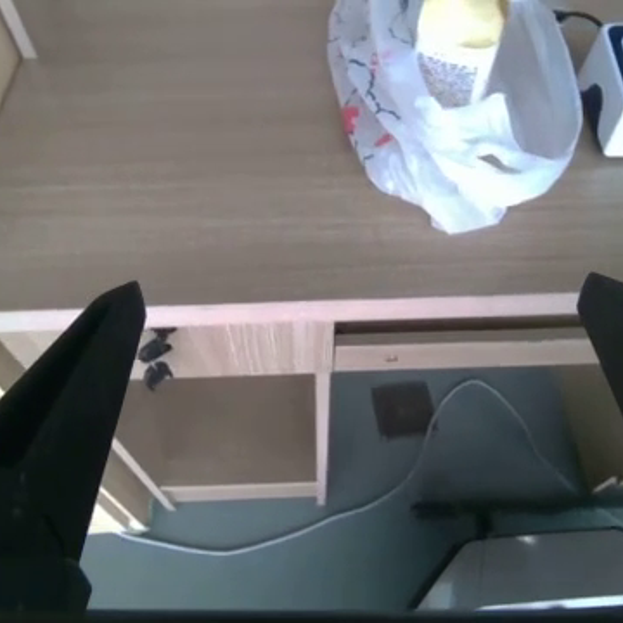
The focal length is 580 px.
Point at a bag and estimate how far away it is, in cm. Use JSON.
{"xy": [469, 158], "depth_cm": 37.3}
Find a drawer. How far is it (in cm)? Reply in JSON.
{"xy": [284, 346], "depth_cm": 51.0}
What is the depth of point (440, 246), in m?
0.456
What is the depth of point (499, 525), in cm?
101.4
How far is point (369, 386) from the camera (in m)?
1.153
